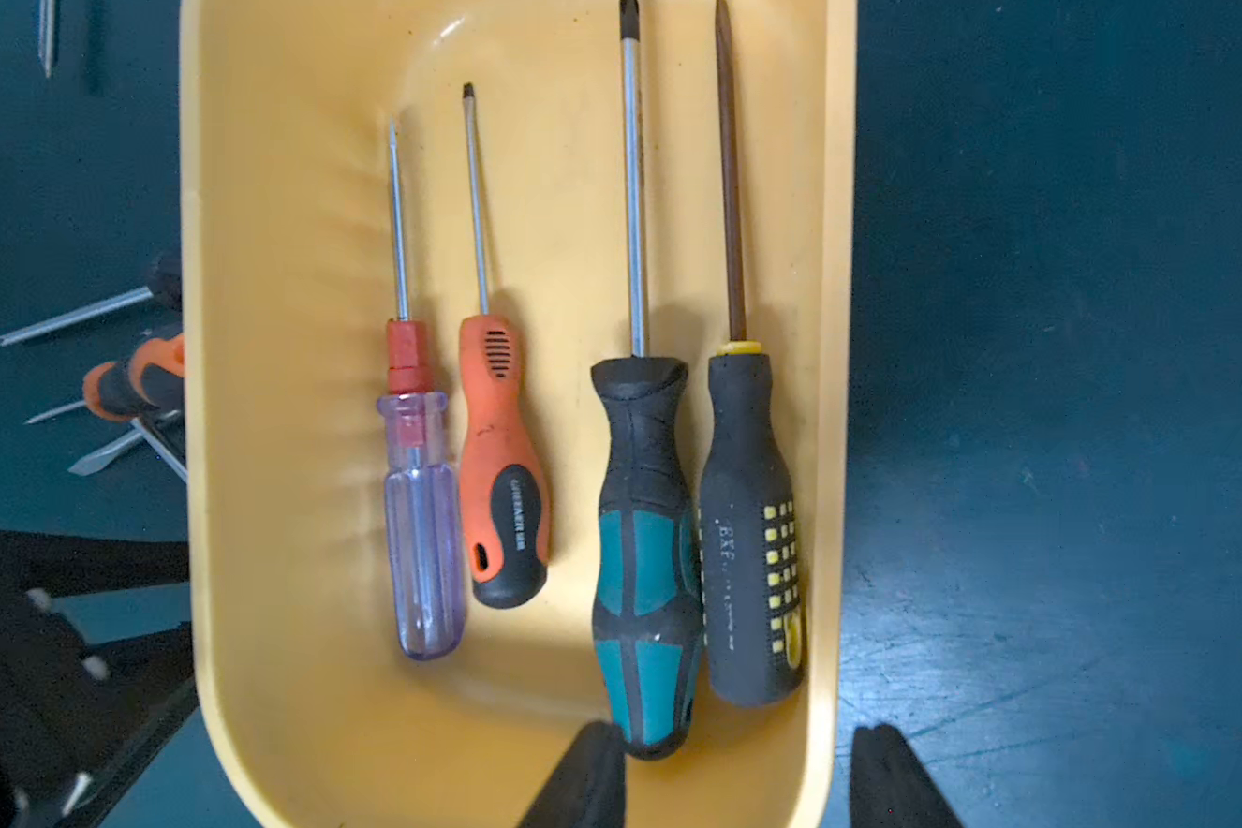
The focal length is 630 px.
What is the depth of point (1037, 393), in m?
0.188
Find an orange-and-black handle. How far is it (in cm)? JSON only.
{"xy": [501, 466], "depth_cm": 19.6}
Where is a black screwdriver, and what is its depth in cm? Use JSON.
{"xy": [745, 490], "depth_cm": 17.9}
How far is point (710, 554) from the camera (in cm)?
18.1
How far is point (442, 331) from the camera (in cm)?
22.1
